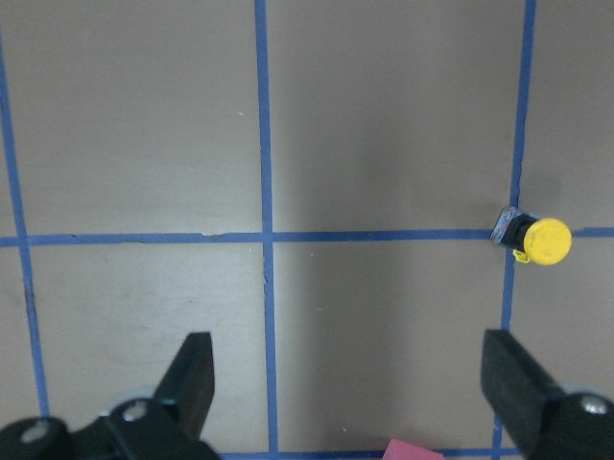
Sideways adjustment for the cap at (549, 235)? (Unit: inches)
Around 6.8 in right.

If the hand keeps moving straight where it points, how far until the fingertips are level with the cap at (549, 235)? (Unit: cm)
Close to 20.8 cm.

